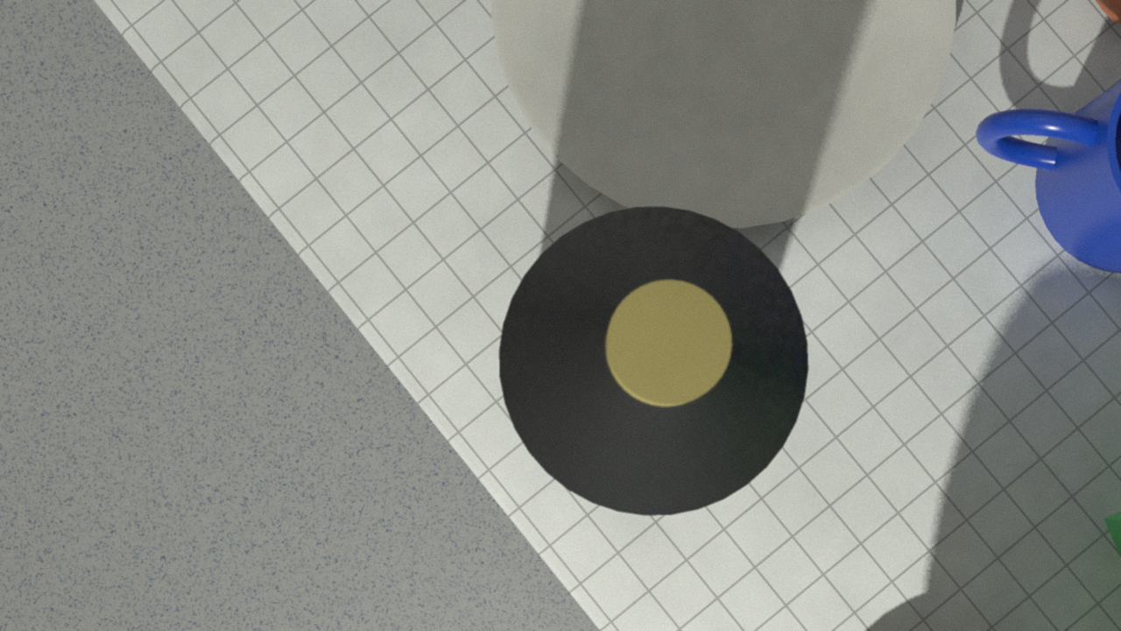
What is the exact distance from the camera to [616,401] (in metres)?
0.470

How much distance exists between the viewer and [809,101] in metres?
0.756

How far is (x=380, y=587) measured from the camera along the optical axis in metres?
1.655

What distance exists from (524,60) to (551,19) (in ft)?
0.076

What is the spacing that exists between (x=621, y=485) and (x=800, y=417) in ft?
0.854

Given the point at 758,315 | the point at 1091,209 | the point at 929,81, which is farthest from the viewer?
the point at 929,81

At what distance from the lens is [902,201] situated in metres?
0.757

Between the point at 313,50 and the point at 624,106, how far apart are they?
0.132 m

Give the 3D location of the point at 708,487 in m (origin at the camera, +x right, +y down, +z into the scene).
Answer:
(0.041, 0.048, 0.507)

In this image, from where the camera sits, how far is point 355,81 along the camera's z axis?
2.499 ft

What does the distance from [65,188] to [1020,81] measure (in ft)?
3.699

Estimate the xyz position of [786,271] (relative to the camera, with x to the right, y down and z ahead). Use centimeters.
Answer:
(9.3, -1.8, 75.5)

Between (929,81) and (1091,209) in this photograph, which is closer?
(1091,209)

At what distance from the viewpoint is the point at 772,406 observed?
1.641 feet

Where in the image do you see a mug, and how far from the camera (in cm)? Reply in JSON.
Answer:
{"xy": [1070, 172], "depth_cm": 70.5}

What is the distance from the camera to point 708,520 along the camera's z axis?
0.747 meters

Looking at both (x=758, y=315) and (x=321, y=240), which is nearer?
(x=758, y=315)

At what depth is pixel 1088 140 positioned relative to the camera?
67.3cm
